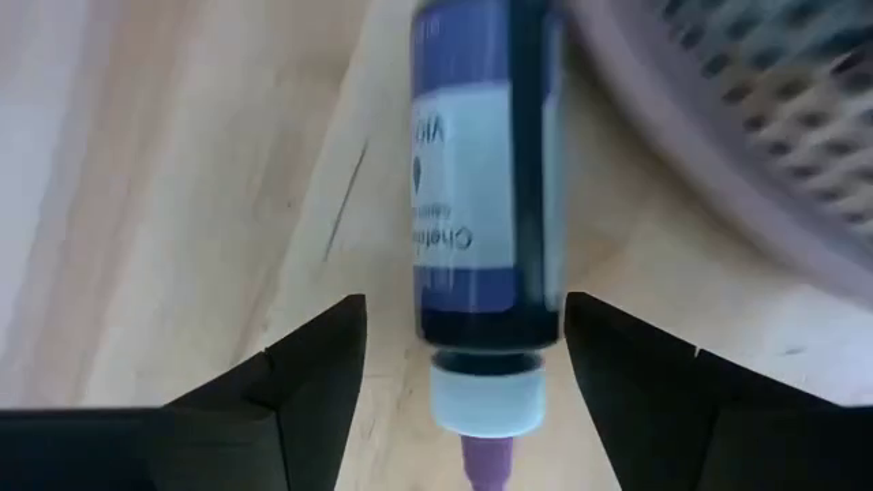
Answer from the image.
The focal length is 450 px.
Please tell me how far I should go up or down in the gripper frame to center on the bottle at pixel (486,41). That's 62 mm up, gripper frame.
